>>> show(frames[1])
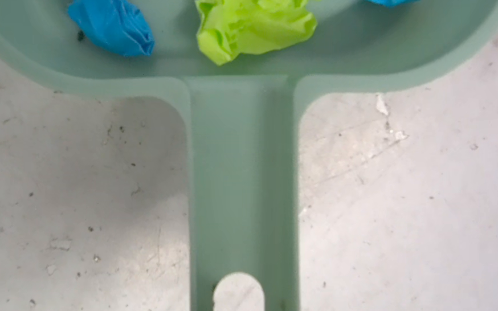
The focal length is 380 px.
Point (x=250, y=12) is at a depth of 112mm.
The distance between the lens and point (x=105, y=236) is 130mm.
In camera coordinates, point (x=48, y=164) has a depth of 121mm.
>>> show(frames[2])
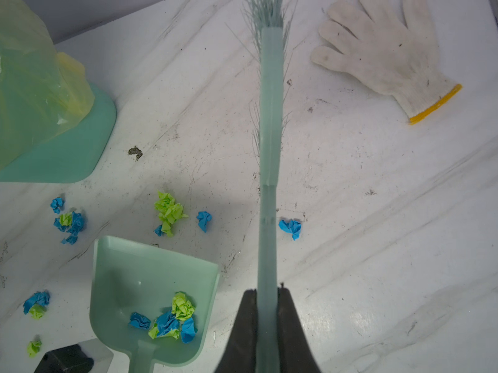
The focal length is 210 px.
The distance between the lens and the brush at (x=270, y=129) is 90mm.
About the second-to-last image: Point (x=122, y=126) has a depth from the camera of 121mm.
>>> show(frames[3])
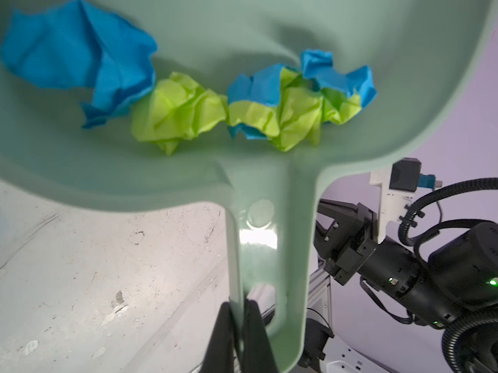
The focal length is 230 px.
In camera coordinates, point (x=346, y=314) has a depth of 839mm.
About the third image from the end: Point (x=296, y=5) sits 114mm from the camera.
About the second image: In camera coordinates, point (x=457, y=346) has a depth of 244mm.
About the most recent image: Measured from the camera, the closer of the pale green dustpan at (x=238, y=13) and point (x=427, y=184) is the pale green dustpan at (x=238, y=13).
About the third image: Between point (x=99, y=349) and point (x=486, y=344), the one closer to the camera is point (x=486, y=344).
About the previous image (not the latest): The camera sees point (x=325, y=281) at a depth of 294mm.
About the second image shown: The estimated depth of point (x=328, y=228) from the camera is 298mm.
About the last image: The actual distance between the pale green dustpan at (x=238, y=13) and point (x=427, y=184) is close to 277mm.
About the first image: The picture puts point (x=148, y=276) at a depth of 136mm.
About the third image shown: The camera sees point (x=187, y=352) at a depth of 436mm.
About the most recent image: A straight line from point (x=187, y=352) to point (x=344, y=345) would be 326mm long.
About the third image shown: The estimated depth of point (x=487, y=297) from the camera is 226mm.
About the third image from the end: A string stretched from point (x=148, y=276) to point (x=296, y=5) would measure 98mm.
